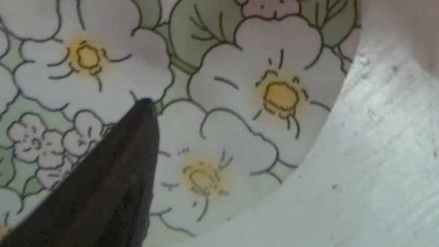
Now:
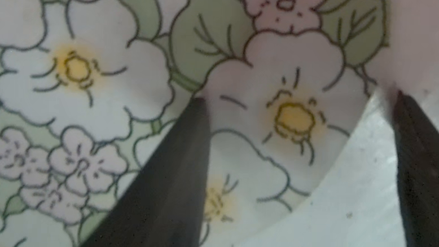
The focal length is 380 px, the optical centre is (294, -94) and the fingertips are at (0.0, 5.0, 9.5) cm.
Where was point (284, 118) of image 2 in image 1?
[272, 96]
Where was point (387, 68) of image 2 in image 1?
[360, 47]
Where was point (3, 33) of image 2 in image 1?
[22, 27]
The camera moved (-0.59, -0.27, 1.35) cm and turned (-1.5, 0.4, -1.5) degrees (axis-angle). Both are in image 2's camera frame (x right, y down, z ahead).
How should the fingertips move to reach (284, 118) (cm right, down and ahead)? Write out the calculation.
In image 1: (272, 96)
Lens distortion: small
Without the rotation = (272, 96) rotated by (1.5, -0.4, 1.5) degrees = (265, 83)
Parallax in y = 83 - 118 = -35 px
Pixels from centre = 83 - (-94) = 177 px
Depth = (focal length · move down - pixels from centre · move ahead) / parallax = (380 · (-0.27) - 177 · 1.35) / (-35) = (-102.6 - 238.95) / (-35) = -341.55 / (-35) = 9.8 cm
Right of the camera ≈ -0.3 cm
Down from the camera ≈ 5.1 cm
Offset = (right, down, depth) - fingertips = (-0.3, 5.1, 9.8) - (0.0, 5.0, 9.5) = (-0.3, 0.1, 0.3) cm
Between the fingers? yes
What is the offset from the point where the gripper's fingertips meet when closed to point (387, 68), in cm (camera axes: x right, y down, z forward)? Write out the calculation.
In image 1: (360, 47)
Lens distortion: small
Without the rotation = (360, 47) rotated by (1.5, -0.4, 1.5) degrees = (353, 37)
Parallax in x = 353 - 387 = -34 px
Pixels from centre = 353 - 294 = 59 px
Depth = (focal length · move right - pixels from centre · move ahead) / parallax = (380 · (-0.59) - 59 · 1.35) / (-34) = (-224.2 - 79.65) / (-34) = -303.85 / (-34) = 8.9 cm
Right of the camera ≈ 2.2 cm
Down from the camera ≈ 3.6 cm
Offset = (right, down, depth) - fingertips = (2.2, 3.6, 8.9) - (0.0, 5.0, 9.5) = (2.2, -1.4, -0.6) cm
Between the fingers? maybe
